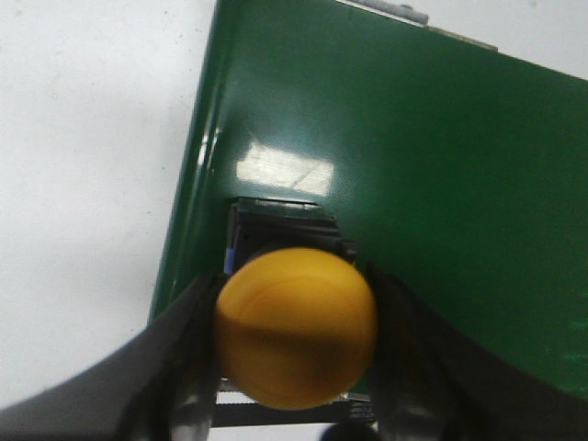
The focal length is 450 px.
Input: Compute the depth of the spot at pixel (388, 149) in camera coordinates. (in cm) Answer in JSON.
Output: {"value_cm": 18.0}
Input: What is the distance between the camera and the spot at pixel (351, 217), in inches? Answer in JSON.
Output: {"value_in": 7.1}
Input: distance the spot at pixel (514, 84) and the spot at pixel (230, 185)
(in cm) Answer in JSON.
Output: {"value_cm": 12.2}
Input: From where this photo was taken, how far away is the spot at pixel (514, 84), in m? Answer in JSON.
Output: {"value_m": 0.185}
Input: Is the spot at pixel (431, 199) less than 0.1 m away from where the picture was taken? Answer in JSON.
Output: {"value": false}
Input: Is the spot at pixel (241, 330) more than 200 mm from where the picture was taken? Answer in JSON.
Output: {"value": false}
